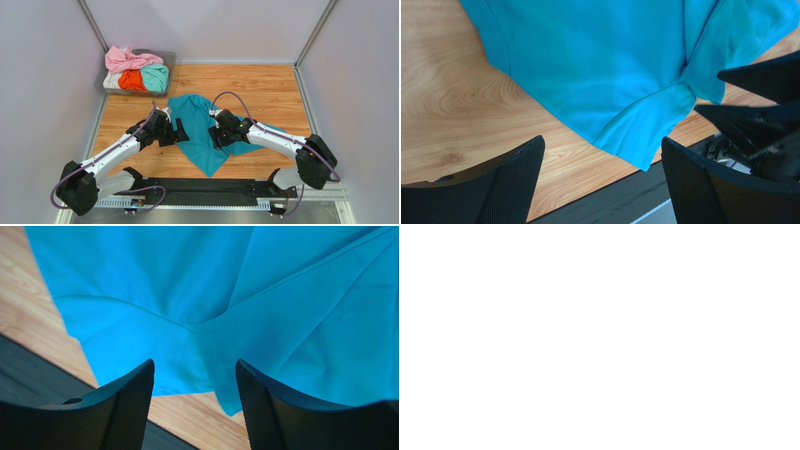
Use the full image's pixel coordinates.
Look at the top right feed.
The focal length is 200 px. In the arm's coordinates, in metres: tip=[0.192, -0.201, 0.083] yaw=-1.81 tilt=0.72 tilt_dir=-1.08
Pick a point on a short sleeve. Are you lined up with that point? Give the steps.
Short sleeve: pixel (644, 126)
Spot straight below the gripper: (563, 107)
Gap right in the picture ≈ 0.116 m
Gap up in the picture ≈ -0.053 m
Picture right, in the arm's axes = (cos(yaw), sin(yaw)) = (cos(-1.81), sin(-1.81)) = (-0.237, -0.972)
Picture up, in the arm's axes = (-sin(yaw), cos(yaw)) = (0.972, -0.237)
Move = gap right × picture right + gap up × picture up = 0.116 × (-0.237, -0.972) + (-0.053) × (0.972, -0.237) = (-0.079, -0.100) m
Goal = tip + move = (0.192, -0.201) + (-0.079, -0.100) = (0.113, -0.301) m
Length of the move = √((-0.079)² + (-0.100)²) = 0.127 m
Lined up (within 0.02 m)? 0.127 ≥ 0.02, so no
